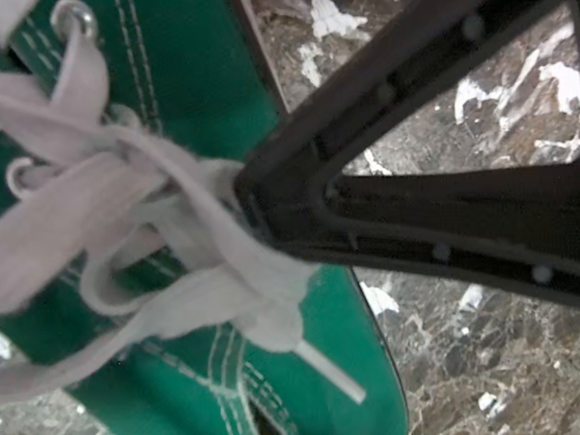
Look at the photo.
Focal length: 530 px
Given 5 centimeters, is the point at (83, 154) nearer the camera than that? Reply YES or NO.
NO
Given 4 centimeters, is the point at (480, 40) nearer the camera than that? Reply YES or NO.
NO
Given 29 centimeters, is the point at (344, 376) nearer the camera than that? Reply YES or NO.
YES
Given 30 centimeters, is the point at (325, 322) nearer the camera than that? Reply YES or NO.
YES
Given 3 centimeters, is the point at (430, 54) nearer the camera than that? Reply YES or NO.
NO
